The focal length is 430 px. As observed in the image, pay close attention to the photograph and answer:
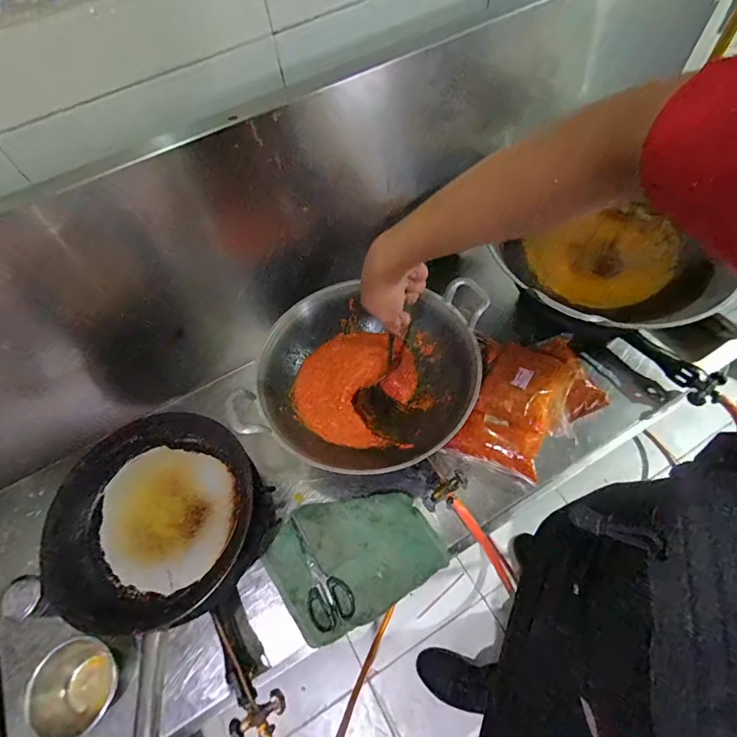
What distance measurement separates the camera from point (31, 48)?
1.673ft

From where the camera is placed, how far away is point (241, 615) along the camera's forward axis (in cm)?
73.6

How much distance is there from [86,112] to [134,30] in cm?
12.8

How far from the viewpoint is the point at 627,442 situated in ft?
4.524

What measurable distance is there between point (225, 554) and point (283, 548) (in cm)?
14.0

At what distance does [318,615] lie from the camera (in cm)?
71.6

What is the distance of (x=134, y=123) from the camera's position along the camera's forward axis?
620 mm

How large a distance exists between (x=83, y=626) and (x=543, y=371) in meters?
0.818

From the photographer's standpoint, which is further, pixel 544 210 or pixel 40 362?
pixel 40 362

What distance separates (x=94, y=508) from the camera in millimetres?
695

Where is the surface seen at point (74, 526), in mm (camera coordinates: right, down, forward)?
(-461, 247, 666)

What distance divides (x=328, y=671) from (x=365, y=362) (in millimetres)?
1022

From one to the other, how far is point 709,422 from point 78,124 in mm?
1738

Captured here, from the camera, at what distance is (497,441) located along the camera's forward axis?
31.69 inches

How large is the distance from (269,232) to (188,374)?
404mm

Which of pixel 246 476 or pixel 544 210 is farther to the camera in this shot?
pixel 246 476

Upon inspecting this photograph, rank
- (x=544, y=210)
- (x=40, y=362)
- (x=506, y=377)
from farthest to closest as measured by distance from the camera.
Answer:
(x=40, y=362) > (x=506, y=377) > (x=544, y=210)

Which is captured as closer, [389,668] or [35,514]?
[35,514]

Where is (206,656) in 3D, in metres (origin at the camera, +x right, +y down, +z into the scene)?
(-0.269, 0.477, 0.705)

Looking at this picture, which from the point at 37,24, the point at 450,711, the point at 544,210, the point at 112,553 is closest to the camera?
the point at 544,210

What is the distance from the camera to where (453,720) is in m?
1.154

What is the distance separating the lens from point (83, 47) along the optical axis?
529 millimetres

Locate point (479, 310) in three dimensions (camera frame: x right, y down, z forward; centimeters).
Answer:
(18.4, -9.6, 70.7)
